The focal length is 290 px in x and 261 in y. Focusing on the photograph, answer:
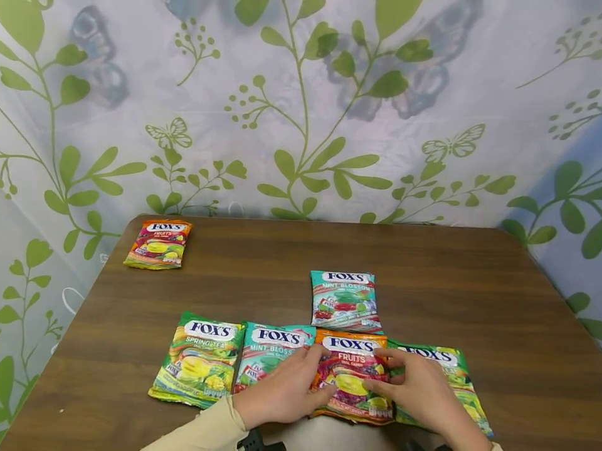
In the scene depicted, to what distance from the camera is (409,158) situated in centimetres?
66.0

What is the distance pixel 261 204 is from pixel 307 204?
0.131 meters

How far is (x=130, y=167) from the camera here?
27.13 inches

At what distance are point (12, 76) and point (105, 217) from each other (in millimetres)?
381

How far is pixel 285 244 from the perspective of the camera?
0.740 metres

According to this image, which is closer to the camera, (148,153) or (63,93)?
(63,93)

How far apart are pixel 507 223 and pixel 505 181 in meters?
0.173

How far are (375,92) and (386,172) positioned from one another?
191mm

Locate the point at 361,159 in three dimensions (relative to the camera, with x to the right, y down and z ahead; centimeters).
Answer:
(12.8, -15.8, 66.4)

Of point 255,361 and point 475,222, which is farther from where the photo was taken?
point 475,222

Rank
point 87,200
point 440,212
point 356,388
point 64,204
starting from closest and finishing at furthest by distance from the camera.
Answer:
point 356,388
point 64,204
point 87,200
point 440,212

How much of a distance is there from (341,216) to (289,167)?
213mm

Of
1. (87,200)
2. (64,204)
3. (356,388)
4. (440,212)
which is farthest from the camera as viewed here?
(440,212)

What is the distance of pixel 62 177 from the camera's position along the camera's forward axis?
57.6 cm

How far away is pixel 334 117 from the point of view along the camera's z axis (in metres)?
0.595

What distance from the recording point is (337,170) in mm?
702

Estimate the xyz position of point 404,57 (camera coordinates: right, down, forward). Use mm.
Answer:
(163, -299, 502)

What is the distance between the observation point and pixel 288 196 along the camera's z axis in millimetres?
769

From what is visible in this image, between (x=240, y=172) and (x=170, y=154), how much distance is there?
0.180m

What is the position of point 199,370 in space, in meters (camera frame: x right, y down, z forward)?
(-0.171, 0.272, 0.476)

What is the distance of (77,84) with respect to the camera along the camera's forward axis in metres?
0.503

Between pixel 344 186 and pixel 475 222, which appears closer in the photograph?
pixel 344 186

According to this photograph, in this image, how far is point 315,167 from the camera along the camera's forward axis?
0.698 metres
